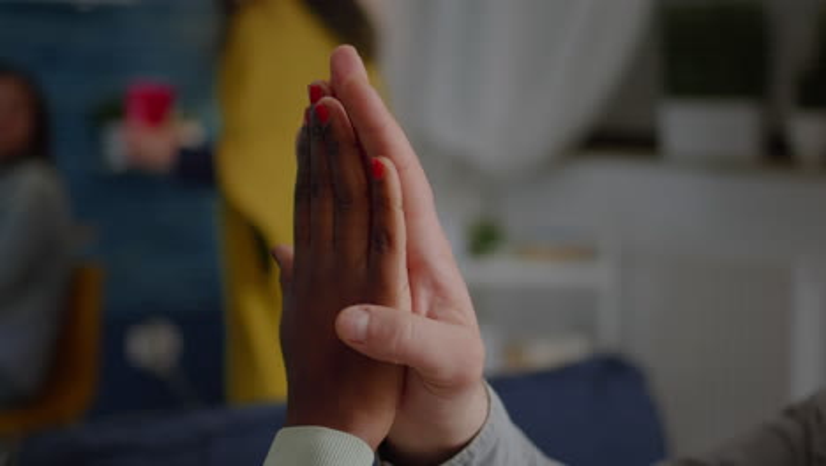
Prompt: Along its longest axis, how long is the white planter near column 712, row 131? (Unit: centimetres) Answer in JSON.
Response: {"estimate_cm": 20}

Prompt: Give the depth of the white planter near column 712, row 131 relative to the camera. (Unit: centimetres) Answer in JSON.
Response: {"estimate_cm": 339}

